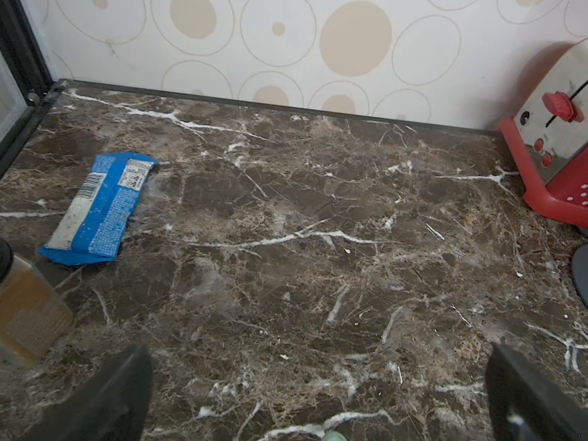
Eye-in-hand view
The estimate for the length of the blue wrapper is 0.13 m.
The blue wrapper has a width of 0.06 m.
